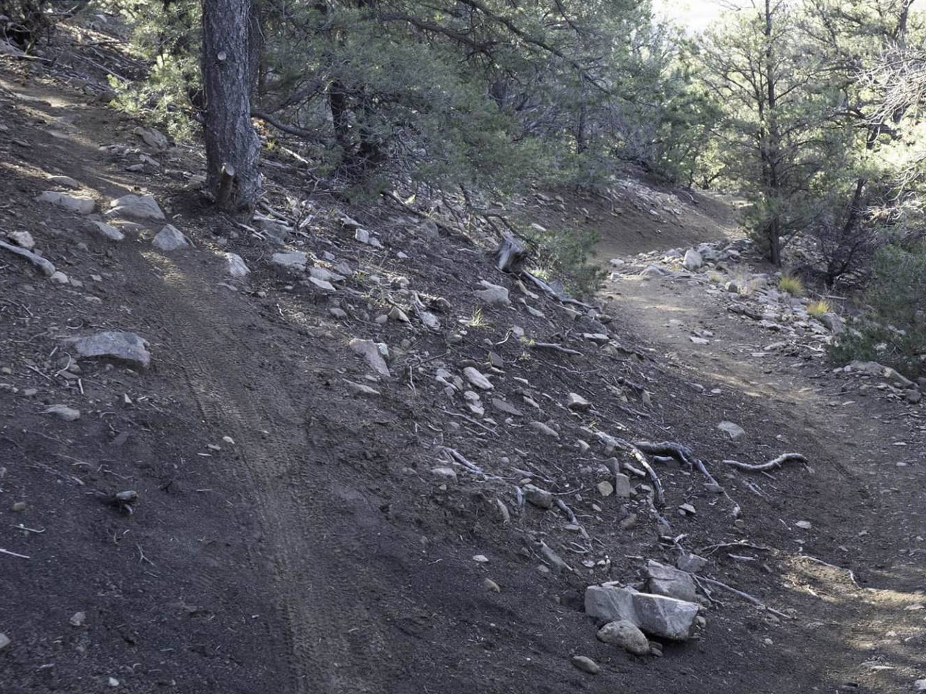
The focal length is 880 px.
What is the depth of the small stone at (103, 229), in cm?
634.4
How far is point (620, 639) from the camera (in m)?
4.336
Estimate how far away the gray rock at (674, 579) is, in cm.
499.2
